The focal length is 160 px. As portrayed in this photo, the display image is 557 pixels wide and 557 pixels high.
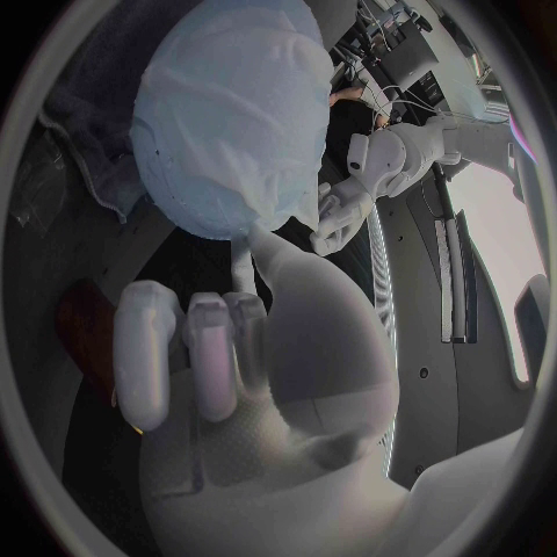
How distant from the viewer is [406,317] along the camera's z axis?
1.07 m
